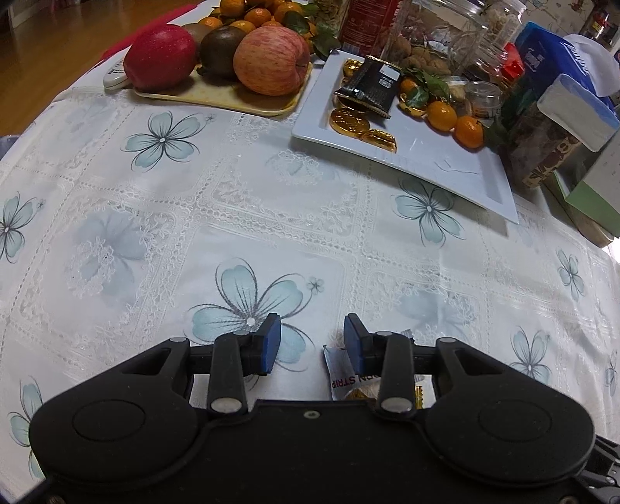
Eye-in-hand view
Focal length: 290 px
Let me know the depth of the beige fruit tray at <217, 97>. I'd say 0.261 meters.
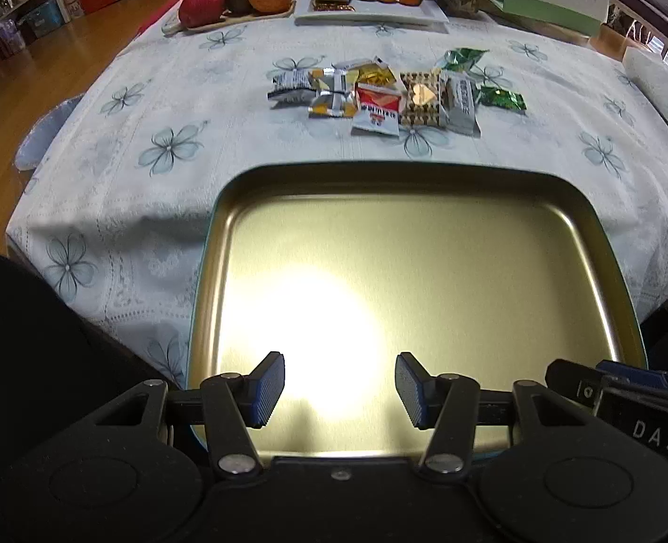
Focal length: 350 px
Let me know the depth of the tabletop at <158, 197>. I'd say 0.295 meters.
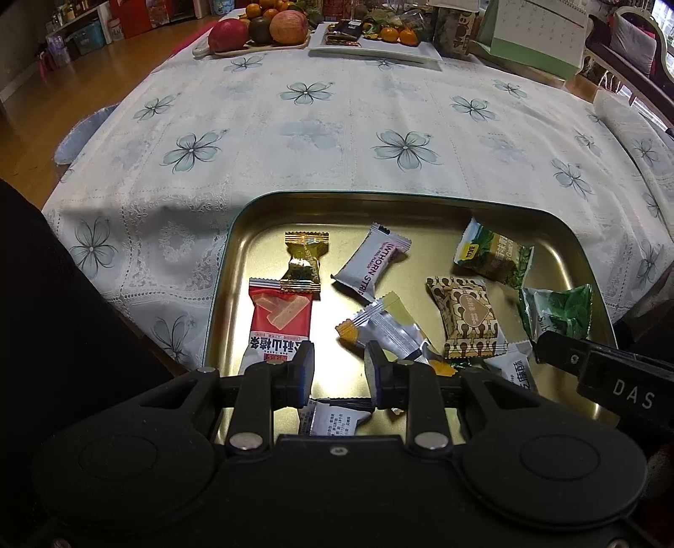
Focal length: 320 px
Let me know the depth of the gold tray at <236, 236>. I'd say 0.242 meters.
